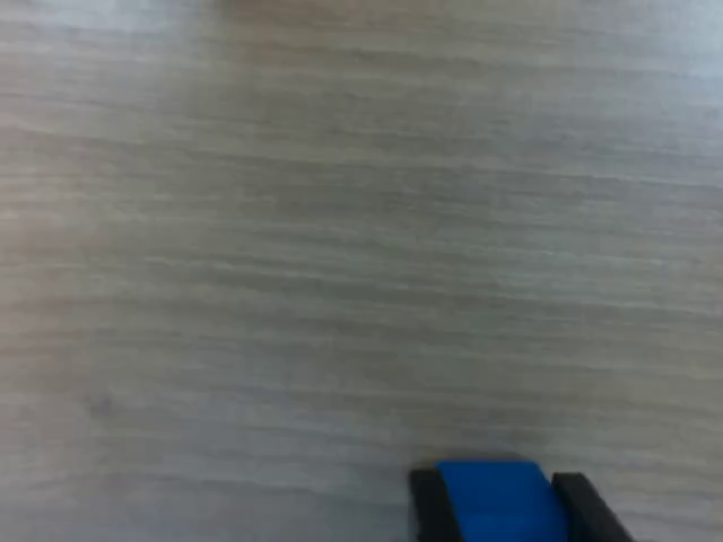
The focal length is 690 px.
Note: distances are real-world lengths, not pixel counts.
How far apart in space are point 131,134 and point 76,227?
26mm

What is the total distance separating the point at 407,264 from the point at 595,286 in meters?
0.04

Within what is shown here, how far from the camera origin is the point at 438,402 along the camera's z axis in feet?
0.56

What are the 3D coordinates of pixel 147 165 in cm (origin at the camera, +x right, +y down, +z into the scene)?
(-4.9, -2.5, 16.0)

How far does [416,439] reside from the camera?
173mm

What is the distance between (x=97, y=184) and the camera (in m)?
0.16

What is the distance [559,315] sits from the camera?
0.17 metres

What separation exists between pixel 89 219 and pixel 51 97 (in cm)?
2.8

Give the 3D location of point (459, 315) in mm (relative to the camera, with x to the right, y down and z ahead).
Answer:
(24, 10, 166)

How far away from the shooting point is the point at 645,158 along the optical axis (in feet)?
0.52

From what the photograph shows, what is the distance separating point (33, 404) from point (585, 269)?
0.14 meters

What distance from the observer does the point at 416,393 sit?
17.0cm

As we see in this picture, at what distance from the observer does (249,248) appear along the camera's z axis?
16.4 cm

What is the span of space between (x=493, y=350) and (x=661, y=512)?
0.06m

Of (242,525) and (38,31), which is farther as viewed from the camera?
(242,525)

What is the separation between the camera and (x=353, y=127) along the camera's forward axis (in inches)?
6.20

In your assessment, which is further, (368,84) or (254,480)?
(254,480)

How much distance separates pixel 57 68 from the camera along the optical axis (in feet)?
0.51

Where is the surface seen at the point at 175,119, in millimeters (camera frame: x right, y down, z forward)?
(-42, -35, 158)

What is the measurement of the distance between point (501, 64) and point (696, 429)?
0.330 ft
